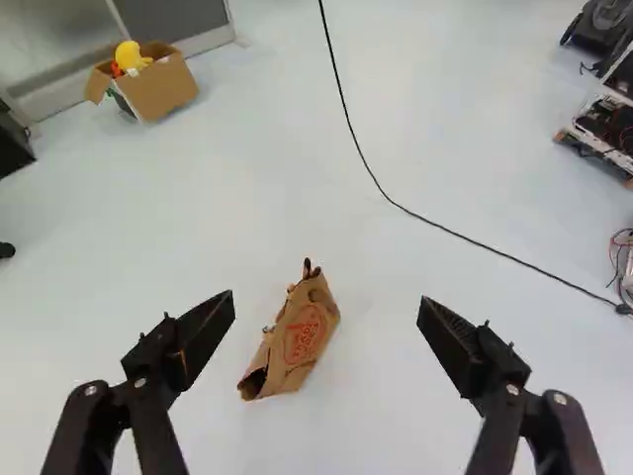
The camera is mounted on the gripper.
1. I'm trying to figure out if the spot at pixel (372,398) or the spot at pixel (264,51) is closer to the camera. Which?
The spot at pixel (372,398)
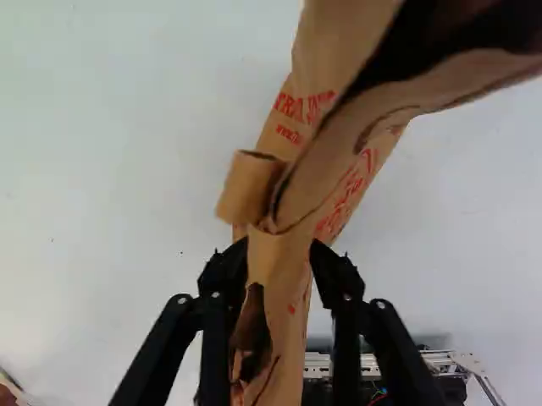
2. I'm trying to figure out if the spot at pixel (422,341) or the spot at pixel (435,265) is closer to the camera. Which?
The spot at pixel (435,265)
